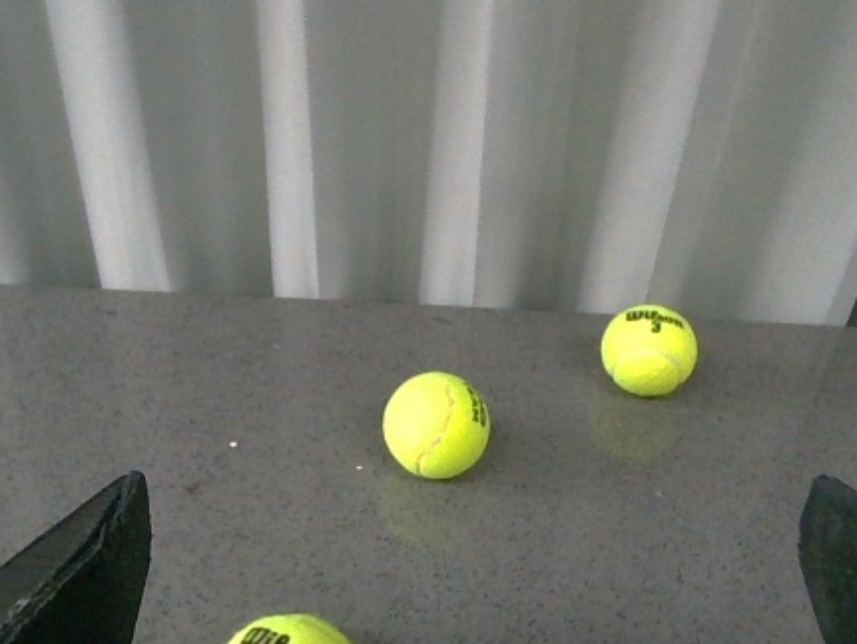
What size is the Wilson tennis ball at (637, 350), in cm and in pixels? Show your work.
True size ≈ 6.8 cm
Opposite edges: (600, 350), (696, 350)
Apparent size = 696 − 600 = 96 px
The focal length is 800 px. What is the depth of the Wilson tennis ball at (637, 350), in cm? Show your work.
Distance from the camera = focal length × true size ÷ apparent size = 800 × 6.8 ÷ 96 = 56.7 cm
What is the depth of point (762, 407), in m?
0.61
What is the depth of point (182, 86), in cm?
63.4
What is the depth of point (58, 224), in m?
0.71
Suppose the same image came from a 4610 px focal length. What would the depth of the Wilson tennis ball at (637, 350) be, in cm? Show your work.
Distance from the camera = focal length × true size ÷ apparent size = 4610 × 6.8 ÷ 96 = 326.5 cm
